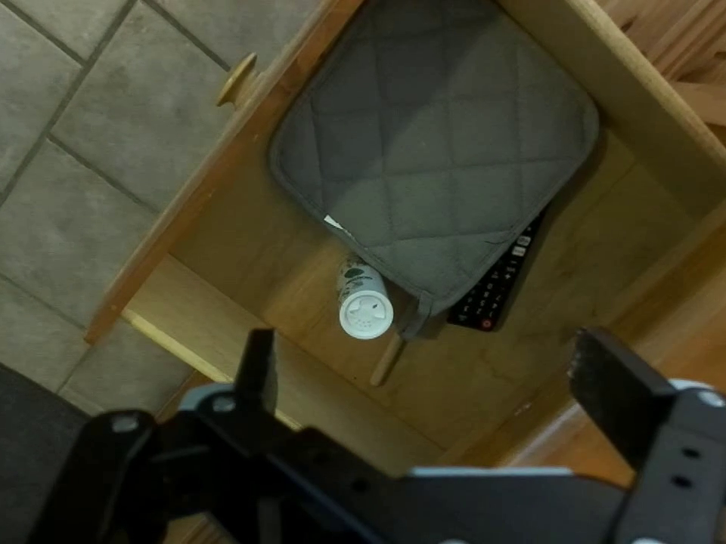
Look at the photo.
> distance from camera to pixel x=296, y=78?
Its depth is about 0.309 m.
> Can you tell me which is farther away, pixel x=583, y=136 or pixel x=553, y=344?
Pixel x=553, y=344 sits farther back.
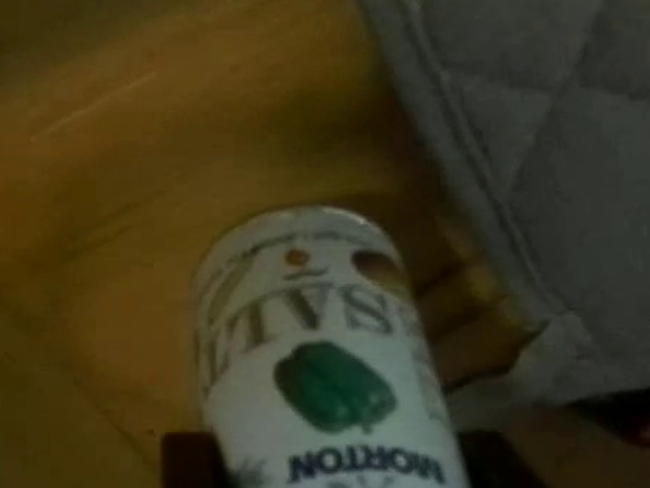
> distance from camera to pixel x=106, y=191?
Its depth is about 0.236 m.
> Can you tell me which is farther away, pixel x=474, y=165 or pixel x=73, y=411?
Pixel x=73, y=411 sits farther back.
